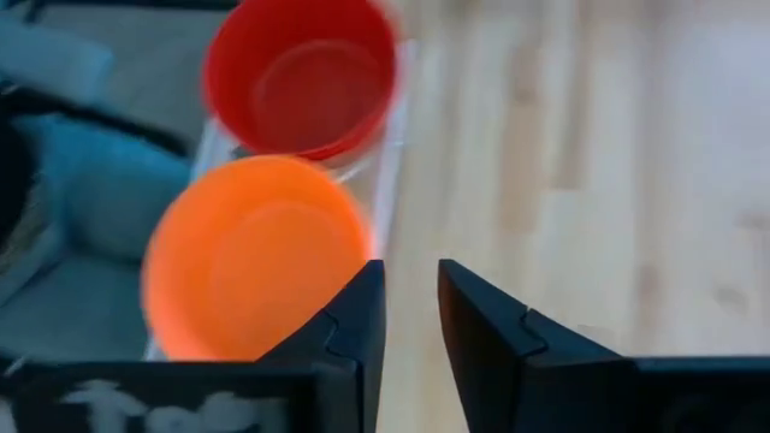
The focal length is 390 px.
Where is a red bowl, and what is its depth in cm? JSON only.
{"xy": [301, 78], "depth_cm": 28.0}
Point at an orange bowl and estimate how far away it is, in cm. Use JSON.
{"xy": [250, 260], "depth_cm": 23.5}
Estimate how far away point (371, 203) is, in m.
0.262
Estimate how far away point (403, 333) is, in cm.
37.6
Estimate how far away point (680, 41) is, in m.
0.414
